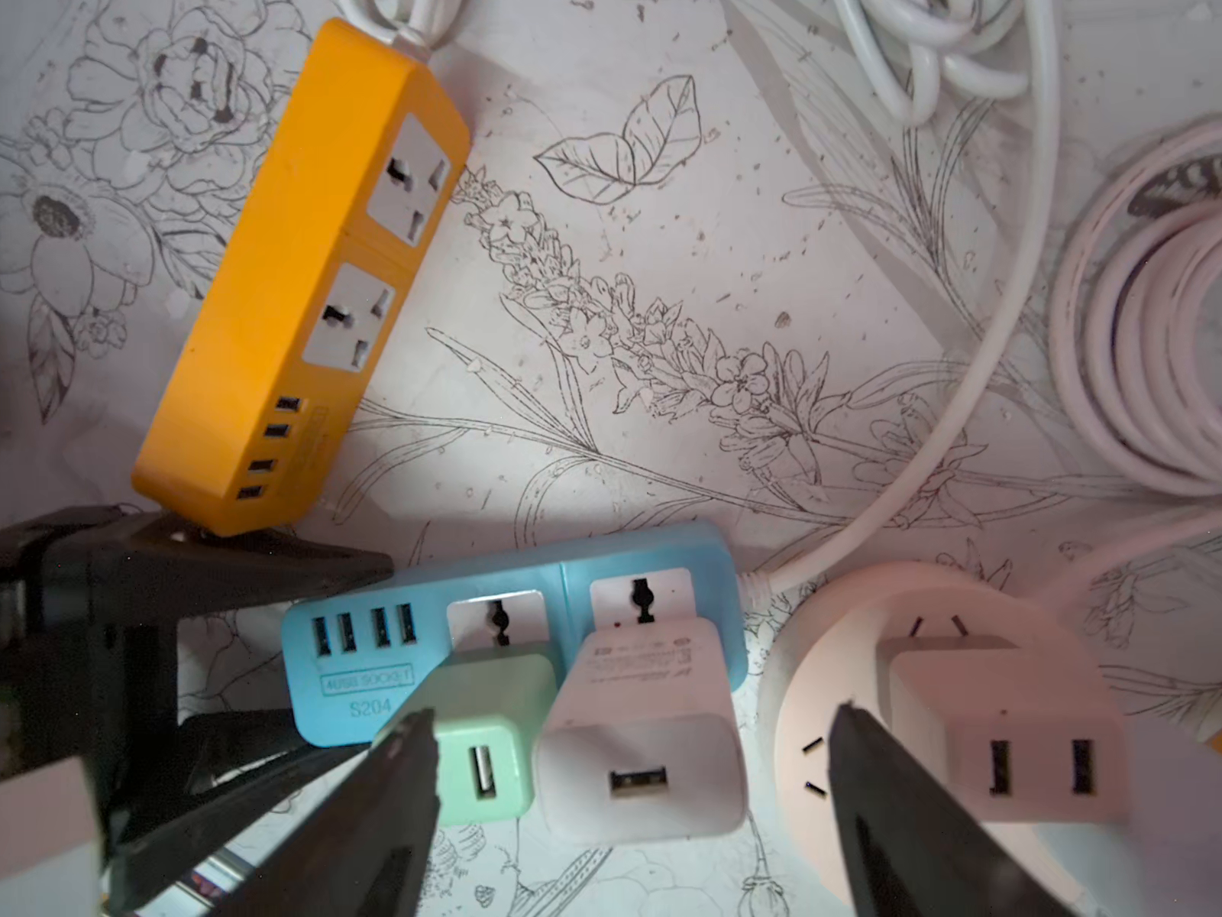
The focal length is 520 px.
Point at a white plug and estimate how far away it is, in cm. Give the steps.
Location: (639, 756)
Edge pixels: (538, 742), (736, 722)
Apparent span = √((736 − 538)² + (742 − 722)²) = 199 px
Physical span ≈ 4.4 cm
Depth = focal length × physical span ÷ apparent span = 520 × 4.4 ÷ 199 = 11.5 cm
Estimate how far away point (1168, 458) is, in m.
0.179
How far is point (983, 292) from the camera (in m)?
0.190
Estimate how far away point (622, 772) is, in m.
0.113
